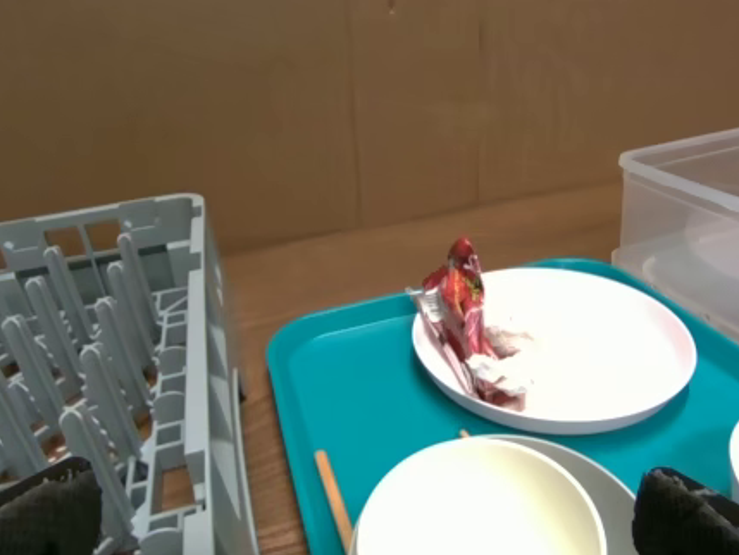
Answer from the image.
the brown cardboard wall at (x=386, y=99) distance from lens (millimetres): 585
measured depth of the cup at (x=481, y=514) (millimetres): 187
depth reading for the surface at (x=681, y=52) (millimetres): 663
the surface at (x=359, y=269) range from camera (millimetres): 551
camera-nearest of the surface at (x=603, y=311) and the surface at (x=560, y=380): surface at (x=560, y=380)
farther of the surface at (x=33, y=143) and the surface at (x=443, y=343): surface at (x=33, y=143)
